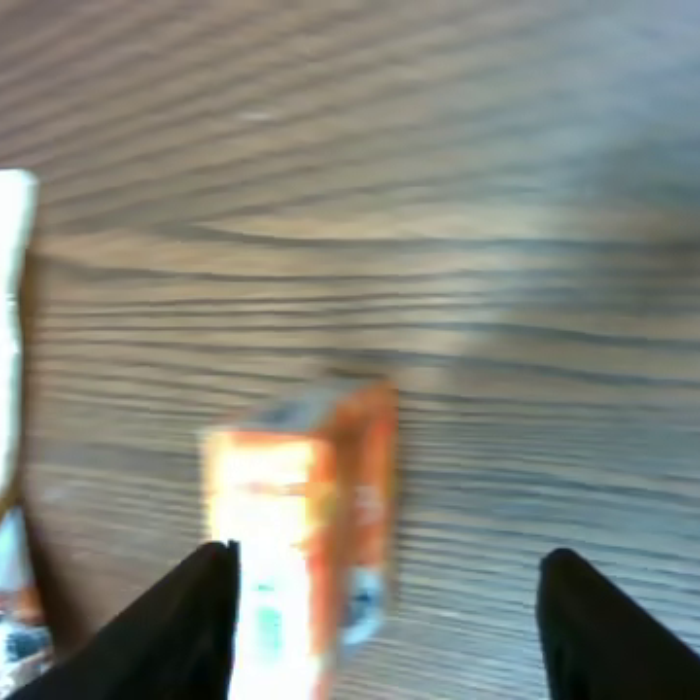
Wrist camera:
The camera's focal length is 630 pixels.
> In which direction and by how much should the end effector translate sideways to align with the orange packet at x=292, y=457?
1. 0.021 metres to the left
2. 0.021 metres to the right
1
> What's the approach-axis offset to the orange packet at x=292, y=457 from the fingertips?
1. 0.040 metres
2. 0.021 metres
1
